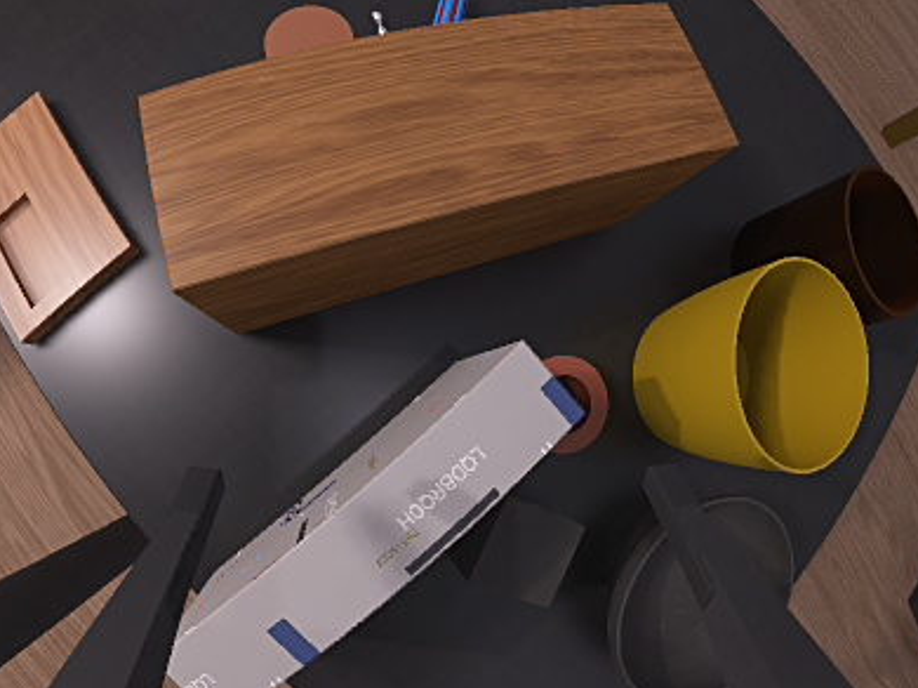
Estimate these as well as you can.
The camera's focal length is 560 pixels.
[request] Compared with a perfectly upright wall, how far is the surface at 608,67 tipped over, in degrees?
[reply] 90
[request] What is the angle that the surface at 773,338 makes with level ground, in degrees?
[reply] 85
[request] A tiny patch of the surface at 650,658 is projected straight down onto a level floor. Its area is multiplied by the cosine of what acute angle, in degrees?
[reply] 36
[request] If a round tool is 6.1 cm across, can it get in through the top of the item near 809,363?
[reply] Yes
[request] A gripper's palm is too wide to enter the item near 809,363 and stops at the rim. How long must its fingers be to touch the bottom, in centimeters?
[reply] 9.9
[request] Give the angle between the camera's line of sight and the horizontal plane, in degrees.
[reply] 77
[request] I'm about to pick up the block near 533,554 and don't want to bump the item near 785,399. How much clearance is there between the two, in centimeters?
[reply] 7.2
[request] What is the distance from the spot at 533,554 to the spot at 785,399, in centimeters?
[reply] 18.5
